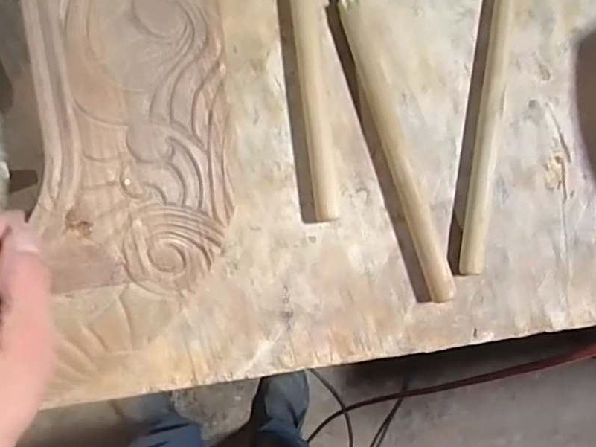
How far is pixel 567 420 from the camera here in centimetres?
127.8

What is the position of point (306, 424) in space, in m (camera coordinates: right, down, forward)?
(0.020, 0.464, 1.157)

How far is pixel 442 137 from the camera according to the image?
34.7 centimetres

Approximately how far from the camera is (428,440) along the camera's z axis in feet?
4.013

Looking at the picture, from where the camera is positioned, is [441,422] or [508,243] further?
[441,422]

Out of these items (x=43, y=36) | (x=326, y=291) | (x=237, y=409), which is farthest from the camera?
(x=237, y=409)

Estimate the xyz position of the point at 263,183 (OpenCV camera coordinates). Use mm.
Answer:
(-21, -23, 336)

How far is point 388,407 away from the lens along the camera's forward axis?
1206 mm

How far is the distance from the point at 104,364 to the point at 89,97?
14.9cm

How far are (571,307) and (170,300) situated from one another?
0.265 meters

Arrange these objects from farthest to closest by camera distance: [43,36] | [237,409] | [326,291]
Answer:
[237,409] → [326,291] → [43,36]

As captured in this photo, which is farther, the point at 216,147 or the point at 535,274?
the point at 535,274

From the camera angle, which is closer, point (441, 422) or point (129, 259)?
point (129, 259)

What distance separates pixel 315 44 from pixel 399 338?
18.7 centimetres

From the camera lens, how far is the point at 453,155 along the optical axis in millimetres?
348

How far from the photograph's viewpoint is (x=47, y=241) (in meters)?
0.281

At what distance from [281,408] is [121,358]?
853 mm

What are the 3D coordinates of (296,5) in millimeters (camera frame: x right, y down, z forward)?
(0, -123, 330)

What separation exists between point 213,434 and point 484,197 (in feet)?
3.370

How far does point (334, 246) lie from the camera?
0.338 metres

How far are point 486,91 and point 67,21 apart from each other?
24.0 centimetres

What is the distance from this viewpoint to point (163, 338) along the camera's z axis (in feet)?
1.065

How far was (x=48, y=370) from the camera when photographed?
25.2cm
